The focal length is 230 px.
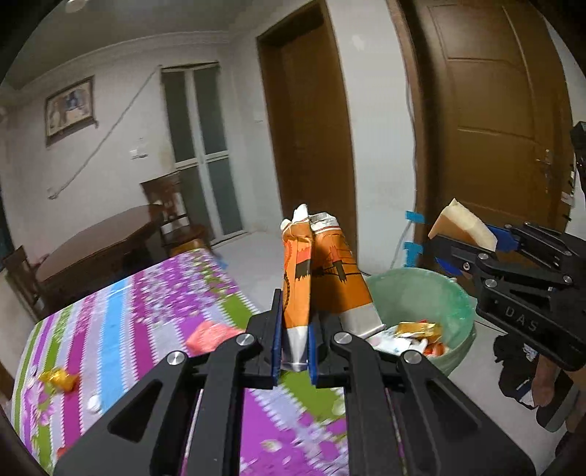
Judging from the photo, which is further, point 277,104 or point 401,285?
point 277,104

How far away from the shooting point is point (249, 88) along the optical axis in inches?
71.76

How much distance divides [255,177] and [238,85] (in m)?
1.079

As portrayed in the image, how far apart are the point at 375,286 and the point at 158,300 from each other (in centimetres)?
46.5

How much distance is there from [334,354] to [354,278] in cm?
5.6

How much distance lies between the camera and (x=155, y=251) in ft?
6.028

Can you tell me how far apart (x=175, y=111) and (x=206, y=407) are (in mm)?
2471

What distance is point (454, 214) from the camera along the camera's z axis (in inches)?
5.27

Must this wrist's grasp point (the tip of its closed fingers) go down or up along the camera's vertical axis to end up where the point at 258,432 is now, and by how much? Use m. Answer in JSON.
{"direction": "down", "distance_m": 0.164}

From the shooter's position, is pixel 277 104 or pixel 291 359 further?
pixel 277 104

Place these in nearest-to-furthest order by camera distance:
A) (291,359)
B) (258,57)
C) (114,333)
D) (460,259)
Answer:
1. (291,359)
2. (460,259)
3. (114,333)
4. (258,57)

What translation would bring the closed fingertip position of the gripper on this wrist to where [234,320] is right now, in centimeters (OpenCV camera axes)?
(-9.9, 9.5, 21.6)

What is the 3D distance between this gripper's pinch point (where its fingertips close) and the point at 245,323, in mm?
243

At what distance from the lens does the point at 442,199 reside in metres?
1.145

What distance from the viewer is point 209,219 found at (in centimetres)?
235.3

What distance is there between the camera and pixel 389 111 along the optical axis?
1002 millimetres

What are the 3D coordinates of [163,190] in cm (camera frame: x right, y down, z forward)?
(-122.9, -48.7, 180.6)

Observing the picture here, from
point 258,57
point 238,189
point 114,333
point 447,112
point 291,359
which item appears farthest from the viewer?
point 238,189

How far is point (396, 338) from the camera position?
0.359 m

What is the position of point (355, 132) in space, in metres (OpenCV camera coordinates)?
(0.372, -0.675, 1.229)

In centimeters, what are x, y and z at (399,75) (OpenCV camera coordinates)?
(55.3, -88.5, 84.8)

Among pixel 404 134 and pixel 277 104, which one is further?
pixel 277 104

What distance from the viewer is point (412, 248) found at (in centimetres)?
120.5

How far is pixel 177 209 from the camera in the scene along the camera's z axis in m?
1.963

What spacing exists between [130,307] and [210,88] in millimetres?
2402

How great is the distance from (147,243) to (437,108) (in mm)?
2527

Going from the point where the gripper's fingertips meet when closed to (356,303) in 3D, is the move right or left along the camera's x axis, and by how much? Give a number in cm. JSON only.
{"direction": "right", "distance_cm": 3.2}
